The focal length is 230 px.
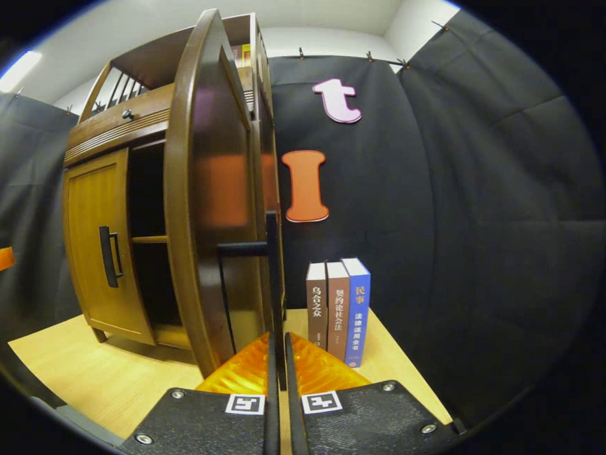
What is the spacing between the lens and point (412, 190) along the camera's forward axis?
0.871 meters

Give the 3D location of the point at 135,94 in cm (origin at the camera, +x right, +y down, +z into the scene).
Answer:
(-70.9, -69.0, 61.3)

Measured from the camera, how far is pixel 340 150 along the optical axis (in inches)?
33.91

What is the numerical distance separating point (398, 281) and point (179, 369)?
0.889 m

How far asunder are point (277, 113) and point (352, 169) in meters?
0.417

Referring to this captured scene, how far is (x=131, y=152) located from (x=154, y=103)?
0.137 meters

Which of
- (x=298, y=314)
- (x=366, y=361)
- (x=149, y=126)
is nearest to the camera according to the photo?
(x=149, y=126)

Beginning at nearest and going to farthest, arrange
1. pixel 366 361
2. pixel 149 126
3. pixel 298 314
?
pixel 149 126, pixel 366 361, pixel 298 314

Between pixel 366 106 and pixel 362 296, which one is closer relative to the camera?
pixel 362 296

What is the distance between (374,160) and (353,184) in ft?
0.502

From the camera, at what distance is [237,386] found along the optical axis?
7.3 cm

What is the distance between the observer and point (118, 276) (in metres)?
0.338

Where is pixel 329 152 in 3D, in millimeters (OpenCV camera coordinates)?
(115, -340, 862)

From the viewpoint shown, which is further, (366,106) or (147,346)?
(366,106)

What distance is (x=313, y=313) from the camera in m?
0.423

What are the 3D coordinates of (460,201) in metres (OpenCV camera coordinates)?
(0.685, -0.123, 0.786)

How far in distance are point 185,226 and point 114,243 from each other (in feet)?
1.362

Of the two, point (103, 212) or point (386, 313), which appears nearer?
point (103, 212)

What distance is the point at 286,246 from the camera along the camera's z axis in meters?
0.897

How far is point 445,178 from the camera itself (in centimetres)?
82.4

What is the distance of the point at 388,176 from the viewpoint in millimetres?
869

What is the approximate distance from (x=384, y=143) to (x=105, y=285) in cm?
111.5

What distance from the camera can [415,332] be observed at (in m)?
0.900
